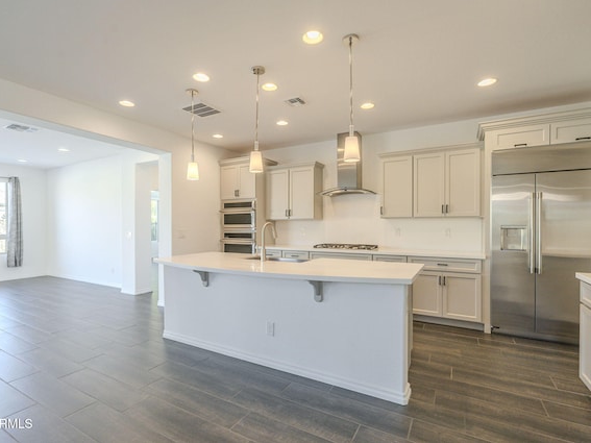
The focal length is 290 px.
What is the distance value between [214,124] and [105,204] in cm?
388

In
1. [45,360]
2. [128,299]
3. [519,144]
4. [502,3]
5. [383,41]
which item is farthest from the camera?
[128,299]

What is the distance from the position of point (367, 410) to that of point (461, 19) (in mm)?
2776

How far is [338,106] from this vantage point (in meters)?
3.53

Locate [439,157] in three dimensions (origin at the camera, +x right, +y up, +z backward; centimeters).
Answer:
(193, 85, -396)

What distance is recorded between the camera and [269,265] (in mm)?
2750

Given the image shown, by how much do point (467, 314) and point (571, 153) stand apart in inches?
80.9

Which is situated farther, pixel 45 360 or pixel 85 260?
pixel 85 260

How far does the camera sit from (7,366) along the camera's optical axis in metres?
2.65

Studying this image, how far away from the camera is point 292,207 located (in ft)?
16.2

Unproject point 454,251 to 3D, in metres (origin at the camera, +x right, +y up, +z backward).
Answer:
(2.16, -0.41, -4.01)

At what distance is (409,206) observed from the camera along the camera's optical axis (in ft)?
13.7

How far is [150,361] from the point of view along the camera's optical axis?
2.76m

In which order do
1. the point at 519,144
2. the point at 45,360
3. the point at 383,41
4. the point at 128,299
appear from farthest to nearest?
1. the point at 128,299
2. the point at 519,144
3. the point at 45,360
4. the point at 383,41

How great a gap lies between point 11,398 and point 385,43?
12.9 ft

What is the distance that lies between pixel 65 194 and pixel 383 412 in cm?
841

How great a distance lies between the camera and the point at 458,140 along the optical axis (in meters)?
4.09

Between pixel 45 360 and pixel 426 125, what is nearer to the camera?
pixel 45 360

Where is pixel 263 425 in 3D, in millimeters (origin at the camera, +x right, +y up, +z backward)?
(-209, -1318, -1880)

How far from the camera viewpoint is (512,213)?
3.35m

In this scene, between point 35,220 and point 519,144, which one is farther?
point 35,220

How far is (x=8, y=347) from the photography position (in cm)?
305

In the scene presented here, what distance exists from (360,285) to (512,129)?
109 inches
